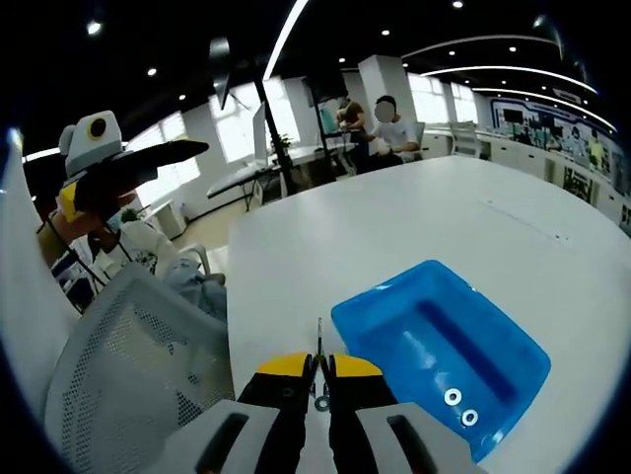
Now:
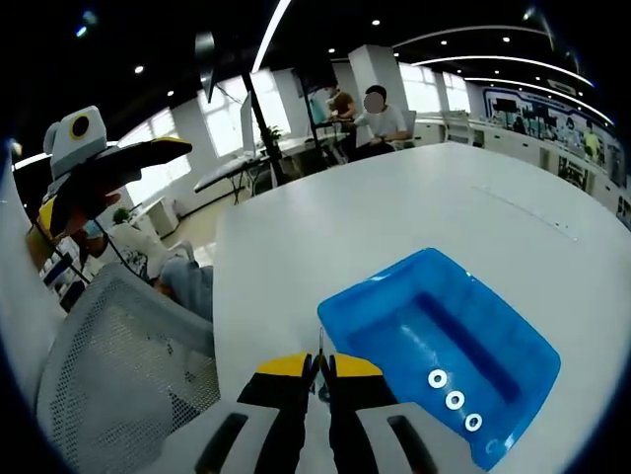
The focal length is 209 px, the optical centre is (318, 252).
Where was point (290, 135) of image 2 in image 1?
[299, 144]
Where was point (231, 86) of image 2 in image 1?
[242, 93]
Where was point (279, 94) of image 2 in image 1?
[289, 102]
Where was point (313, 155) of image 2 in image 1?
[322, 164]
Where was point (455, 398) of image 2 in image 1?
[453, 395]
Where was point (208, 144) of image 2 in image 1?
[218, 150]
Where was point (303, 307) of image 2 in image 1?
[313, 313]
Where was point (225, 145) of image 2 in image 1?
[234, 151]
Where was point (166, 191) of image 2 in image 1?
[174, 194]
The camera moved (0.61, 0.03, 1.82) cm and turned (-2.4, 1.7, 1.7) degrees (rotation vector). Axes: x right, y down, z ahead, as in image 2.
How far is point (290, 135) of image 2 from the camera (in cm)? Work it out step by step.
Same point in image 1: (299, 144)
Lens distortion: too large to triangulate
Depth ≈ 368.7 cm
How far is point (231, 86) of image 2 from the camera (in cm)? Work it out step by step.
Same point in image 1: (242, 93)
Lens distortion: too large to triangulate
Depth ≈ 275.7 cm
